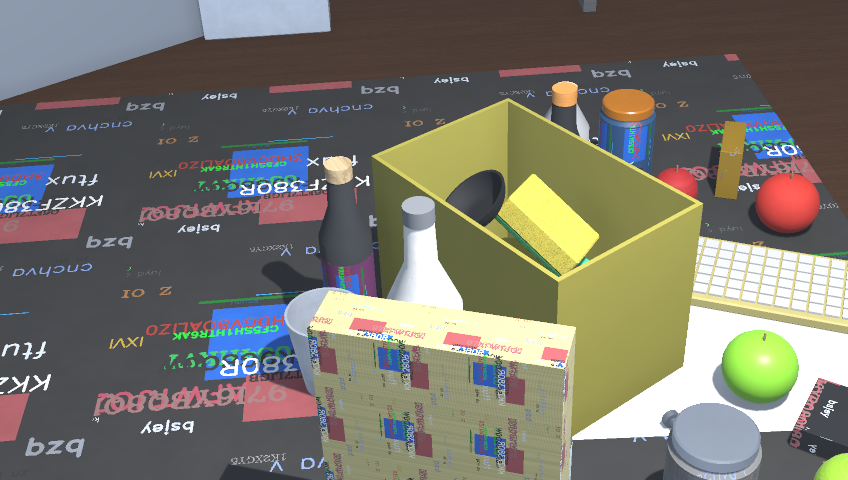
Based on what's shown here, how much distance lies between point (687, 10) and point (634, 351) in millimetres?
2515

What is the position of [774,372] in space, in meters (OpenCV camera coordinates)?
(0.364, 0.138, 1.174)

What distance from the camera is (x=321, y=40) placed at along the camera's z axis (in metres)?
3.424

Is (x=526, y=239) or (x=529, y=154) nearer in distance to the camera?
(x=526, y=239)

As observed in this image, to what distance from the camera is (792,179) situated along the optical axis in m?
1.443

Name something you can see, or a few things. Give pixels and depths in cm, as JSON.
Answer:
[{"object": "bottle", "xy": [345, 234], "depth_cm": 124.3}, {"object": "sponge", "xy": [546, 226], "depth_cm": 122.3}]

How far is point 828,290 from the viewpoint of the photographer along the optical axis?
1346mm

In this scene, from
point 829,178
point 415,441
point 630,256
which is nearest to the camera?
point 415,441

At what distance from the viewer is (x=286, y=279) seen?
4.713 ft

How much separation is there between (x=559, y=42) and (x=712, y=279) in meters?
2.074

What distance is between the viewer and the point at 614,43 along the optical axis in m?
3.327

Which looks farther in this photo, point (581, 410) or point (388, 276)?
point (388, 276)

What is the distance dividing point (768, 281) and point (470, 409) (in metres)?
0.599

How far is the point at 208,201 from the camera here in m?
1.592

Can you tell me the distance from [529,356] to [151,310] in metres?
0.673

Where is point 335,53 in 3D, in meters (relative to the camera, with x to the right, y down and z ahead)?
(-0.262, -0.552, 3.348)

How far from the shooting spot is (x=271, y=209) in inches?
61.78

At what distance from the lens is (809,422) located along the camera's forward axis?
115.6 cm
